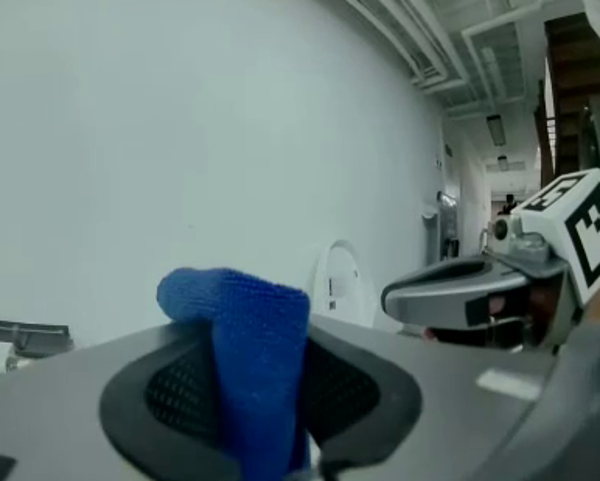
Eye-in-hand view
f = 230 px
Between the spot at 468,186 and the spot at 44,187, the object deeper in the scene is the spot at 468,186.
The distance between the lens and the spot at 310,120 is 109.1 cm.
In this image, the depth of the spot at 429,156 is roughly 231.5 cm.
